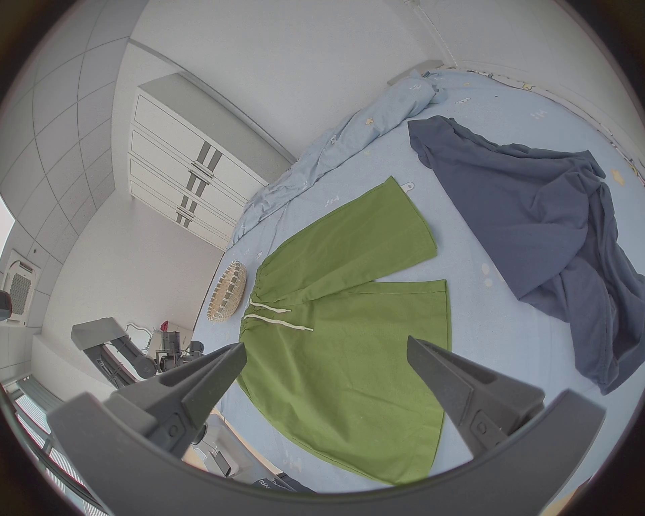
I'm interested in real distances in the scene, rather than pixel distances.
pixel (456,188) to pixel (304,229) dist	408 millimetres
farther-by pixel (342,106) vs pixel (427,374)	1118 millimetres
less depth (pixel (252,405) vs pixel (268,154))	pixel (252,405)
pixel (476,205) range from camera	206 millimetres
depth at pixel (456,188)	244 millimetres
